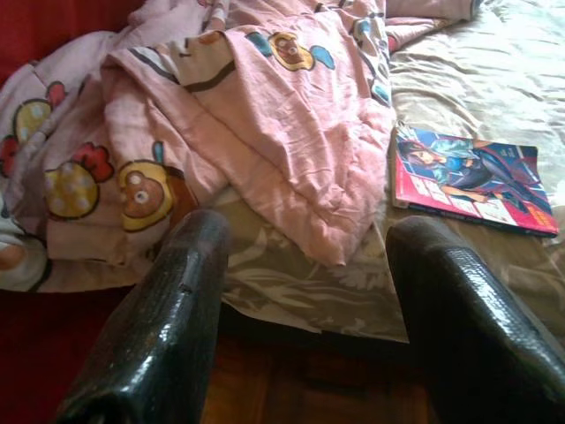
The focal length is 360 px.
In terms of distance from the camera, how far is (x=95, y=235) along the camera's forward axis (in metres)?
0.42

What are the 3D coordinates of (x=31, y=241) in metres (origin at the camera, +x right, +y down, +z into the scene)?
(-0.300, 0.036, 0.427)

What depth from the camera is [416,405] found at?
2.543ft

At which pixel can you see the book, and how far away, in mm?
(472,177), 510 mm

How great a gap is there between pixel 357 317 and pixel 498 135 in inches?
15.28

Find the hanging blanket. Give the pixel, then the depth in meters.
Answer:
(266,132), 0.447 meters

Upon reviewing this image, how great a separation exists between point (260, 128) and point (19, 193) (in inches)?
11.66

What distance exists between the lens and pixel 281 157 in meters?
0.46

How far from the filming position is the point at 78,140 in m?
0.44

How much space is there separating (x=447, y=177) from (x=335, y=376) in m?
0.53

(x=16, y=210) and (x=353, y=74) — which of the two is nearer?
(x=16, y=210)

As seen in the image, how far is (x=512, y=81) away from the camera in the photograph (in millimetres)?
706

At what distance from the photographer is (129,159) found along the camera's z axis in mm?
406

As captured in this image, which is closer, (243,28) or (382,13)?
(243,28)

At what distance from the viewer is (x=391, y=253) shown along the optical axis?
0.10m

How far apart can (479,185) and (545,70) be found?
17.94 inches

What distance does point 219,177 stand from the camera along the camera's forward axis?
0.45 m

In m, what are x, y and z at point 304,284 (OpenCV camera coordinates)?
(0.032, 0.105, 0.512)

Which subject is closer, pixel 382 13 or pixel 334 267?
pixel 334 267
